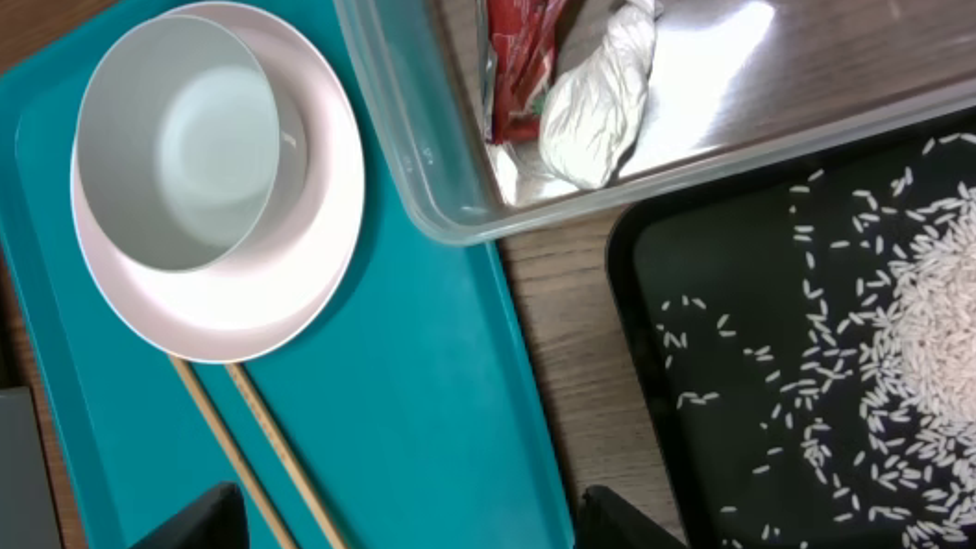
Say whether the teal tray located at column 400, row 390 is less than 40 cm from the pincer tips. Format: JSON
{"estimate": true}
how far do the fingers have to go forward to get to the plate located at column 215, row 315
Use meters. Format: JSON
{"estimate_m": 0.228}
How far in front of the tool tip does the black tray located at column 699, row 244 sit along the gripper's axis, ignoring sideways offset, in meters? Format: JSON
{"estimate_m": 0.167}
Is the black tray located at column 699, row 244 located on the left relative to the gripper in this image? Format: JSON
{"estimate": false}
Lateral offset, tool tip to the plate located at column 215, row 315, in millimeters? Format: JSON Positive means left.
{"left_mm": 110}
